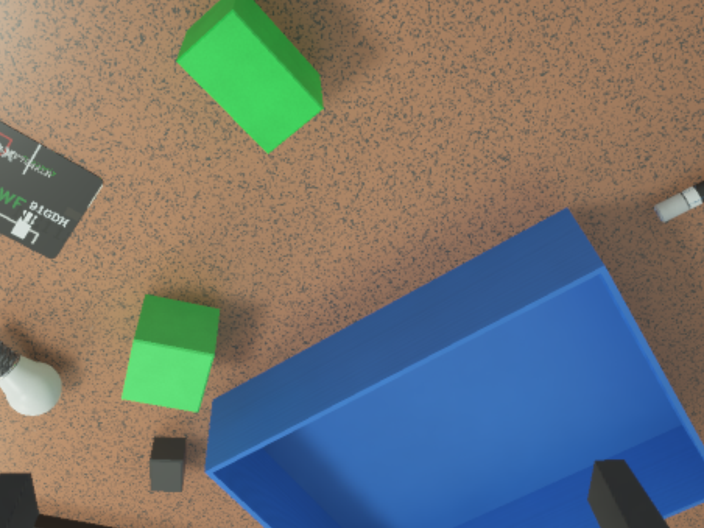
Which is nearer in depth, the bulb at [19, 377] or the bin at [460, 430]? Answer in a sentence.
Pretty sure it's the bulb.
The surface at [111, 265] or the block at [251, 69]: which one is farther away from the camera? Answer in a sentence.
The surface at [111, 265] lies farther out.
How far back from the lens is the surface at [415, 165]? Answer in a sentence.
The depth is 0.374 m.
For this image, determine the depth of the cube at [172, 354]. Tell me briefly.
About 0.375 m.
